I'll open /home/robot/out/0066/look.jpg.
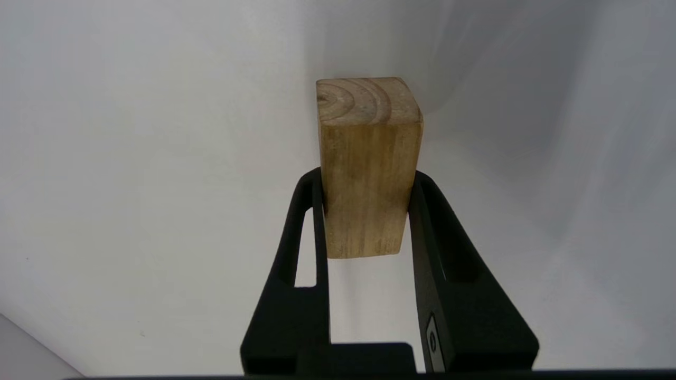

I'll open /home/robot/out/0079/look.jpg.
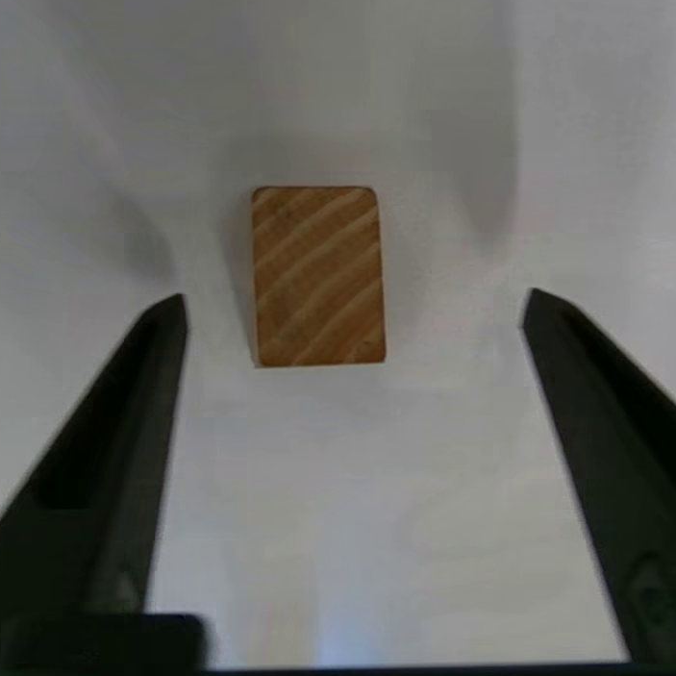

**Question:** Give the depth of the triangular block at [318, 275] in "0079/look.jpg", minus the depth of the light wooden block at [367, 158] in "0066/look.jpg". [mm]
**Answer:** 23 mm

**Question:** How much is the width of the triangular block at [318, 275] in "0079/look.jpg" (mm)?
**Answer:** Approximately 26 mm

